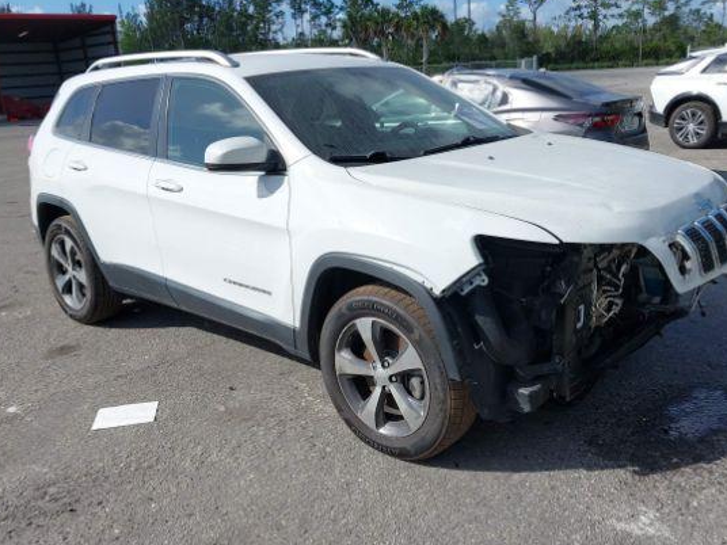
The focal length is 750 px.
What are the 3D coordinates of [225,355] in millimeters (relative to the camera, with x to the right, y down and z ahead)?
(-865, 525, 4741)

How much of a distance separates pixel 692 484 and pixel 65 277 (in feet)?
14.3

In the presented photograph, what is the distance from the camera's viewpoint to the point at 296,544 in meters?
2.90

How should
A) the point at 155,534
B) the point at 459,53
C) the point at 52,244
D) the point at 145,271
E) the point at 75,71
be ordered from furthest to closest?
the point at 459,53, the point at 75,71, the point at 52,244, the point at 145,271, the point at 155,534

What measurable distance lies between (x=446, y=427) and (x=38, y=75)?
1989 inches

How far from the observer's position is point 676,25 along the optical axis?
79596 millimetres

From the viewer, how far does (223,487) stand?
3.31 m

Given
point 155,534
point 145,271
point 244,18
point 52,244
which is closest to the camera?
point 155,534

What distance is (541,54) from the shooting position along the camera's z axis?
199 feet

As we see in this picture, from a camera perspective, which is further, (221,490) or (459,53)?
(459,53)

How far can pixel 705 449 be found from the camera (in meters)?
3.34

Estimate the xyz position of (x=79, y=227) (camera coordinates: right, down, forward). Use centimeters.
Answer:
(-191, -31, 511)

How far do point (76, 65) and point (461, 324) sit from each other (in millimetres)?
48357

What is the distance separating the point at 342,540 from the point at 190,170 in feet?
7.21

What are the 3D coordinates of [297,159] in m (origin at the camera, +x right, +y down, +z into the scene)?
(-0.31, -0.54, 3.63)

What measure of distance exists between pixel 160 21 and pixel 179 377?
73.7m

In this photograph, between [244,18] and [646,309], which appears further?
[244,18]

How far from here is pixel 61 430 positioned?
155 inches

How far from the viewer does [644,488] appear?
10.2 ft

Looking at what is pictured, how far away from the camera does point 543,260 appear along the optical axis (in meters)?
3.09

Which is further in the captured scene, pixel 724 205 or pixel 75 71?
pixel 75 71

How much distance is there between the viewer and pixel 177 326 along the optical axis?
17.6ft

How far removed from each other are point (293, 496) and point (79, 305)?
2.91 meters
